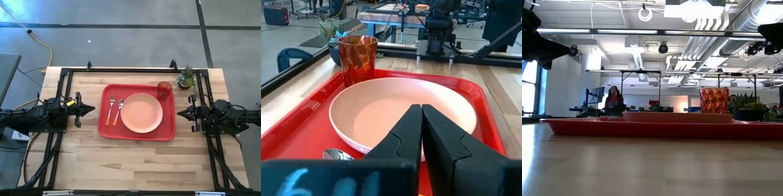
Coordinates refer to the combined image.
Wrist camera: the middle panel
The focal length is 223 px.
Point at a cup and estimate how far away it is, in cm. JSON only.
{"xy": [358, 58], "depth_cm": 49.2}
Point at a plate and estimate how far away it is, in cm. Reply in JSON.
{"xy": [377, 111], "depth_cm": 42.8}
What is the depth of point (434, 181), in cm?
8.1
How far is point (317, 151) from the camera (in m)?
0.33
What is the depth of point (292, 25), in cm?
492.4
